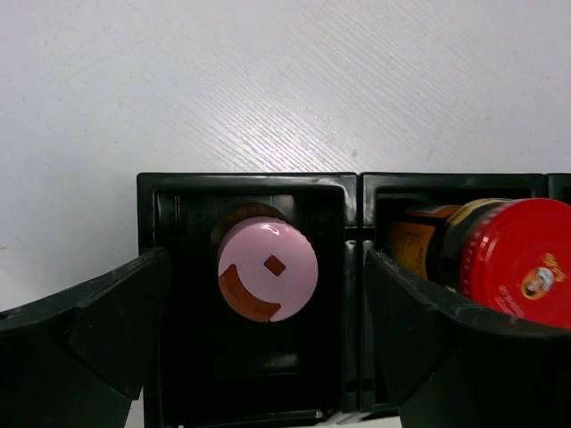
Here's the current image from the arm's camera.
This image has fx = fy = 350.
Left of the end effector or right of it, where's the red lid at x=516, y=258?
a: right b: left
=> a
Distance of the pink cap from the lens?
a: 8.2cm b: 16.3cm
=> b
